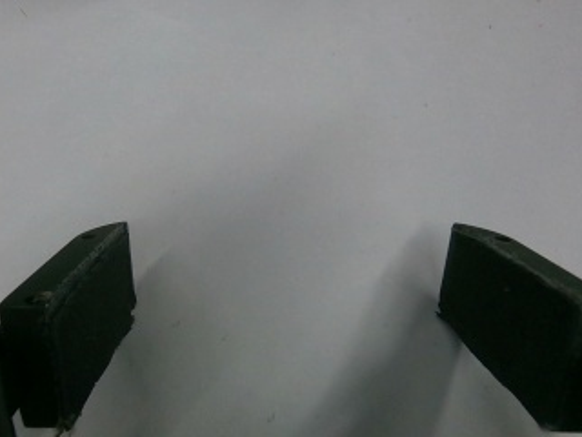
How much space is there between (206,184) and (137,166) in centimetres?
2.4

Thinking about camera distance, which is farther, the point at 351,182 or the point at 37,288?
the point at 351,182

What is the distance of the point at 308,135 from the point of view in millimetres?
135

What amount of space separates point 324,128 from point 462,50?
6.9cm

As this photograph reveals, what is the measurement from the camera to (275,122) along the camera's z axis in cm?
13.6

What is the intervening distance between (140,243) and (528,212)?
0.12 m

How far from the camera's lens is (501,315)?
76 millimetres

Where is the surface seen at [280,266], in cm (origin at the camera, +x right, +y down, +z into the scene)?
(-0.3, 1.4, 11.2)

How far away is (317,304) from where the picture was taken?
10.8 cm

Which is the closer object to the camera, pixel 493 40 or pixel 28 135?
pixel 28 135

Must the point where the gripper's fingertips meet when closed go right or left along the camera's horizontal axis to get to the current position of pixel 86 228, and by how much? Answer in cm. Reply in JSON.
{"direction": "left", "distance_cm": 5.9}

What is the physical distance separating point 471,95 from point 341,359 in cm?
10.6

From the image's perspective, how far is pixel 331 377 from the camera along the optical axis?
0.328 ft

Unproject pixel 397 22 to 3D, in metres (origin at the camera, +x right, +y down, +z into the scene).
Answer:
(0.043, -0.079, 0.164)

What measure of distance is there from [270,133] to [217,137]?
0.02 m

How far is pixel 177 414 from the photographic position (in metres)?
0.09

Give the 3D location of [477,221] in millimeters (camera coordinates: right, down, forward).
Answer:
(55, 1, 124)

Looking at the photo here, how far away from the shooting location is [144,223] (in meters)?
0.12

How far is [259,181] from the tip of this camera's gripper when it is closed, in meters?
0.02

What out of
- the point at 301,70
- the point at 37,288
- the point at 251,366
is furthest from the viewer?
the point at 301,70

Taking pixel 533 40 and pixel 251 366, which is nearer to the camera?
pixel 251 366

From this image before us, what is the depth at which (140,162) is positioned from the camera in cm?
12.4

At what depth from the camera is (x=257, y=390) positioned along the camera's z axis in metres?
0.10

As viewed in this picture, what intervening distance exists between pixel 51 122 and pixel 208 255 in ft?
0.25

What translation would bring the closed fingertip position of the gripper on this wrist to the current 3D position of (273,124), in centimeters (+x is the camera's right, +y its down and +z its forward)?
(-0.5, -4.0, 2.2)

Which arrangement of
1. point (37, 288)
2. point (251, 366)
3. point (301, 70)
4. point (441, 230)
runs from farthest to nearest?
point (301, 70)
point (441, 230)
point (251, 366)
point (37, 288)

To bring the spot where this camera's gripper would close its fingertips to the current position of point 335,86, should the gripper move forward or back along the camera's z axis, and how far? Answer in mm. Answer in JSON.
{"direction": "forward", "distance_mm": 32}
